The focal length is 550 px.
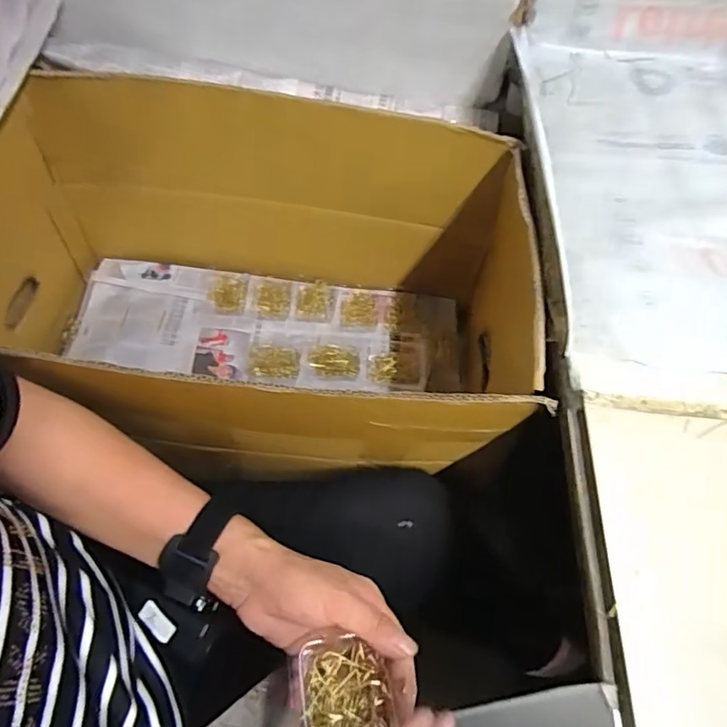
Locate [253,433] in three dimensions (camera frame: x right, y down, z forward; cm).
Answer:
(-10.3, 6.5, 51.9)

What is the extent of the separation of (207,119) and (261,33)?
0.458 ft

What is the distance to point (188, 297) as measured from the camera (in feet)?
2.717

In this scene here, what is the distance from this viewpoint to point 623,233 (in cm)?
51.5

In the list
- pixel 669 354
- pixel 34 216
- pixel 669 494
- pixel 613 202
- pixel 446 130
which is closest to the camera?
pixel 669 494

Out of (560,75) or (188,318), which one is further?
(188,318)

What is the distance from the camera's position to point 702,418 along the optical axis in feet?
1.391

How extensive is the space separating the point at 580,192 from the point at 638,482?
29.8 centimetres

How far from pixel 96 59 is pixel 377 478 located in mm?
616

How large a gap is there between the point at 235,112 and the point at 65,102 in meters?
0.201

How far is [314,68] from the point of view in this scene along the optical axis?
725mm

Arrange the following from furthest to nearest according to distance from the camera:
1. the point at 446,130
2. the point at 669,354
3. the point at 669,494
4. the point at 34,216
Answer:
the point at 34,216
the point at 446,130
the point at 669,354
the point at 669,494

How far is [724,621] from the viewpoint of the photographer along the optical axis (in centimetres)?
34.9

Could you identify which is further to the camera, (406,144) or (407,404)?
(406,144)

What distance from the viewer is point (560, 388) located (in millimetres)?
451

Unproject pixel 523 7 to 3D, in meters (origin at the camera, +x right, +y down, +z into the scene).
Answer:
(0.191, -0.426, 0.648)

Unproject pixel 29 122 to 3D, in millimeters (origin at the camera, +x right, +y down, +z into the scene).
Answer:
(-402, -289, 662)

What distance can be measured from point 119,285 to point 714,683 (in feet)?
2.672

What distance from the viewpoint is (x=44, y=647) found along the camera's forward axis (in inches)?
10.99

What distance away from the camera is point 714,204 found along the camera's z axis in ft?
1.780

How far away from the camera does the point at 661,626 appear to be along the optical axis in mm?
347

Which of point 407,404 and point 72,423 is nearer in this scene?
point 72,423

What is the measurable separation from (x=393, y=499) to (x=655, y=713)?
27.4 centimetres
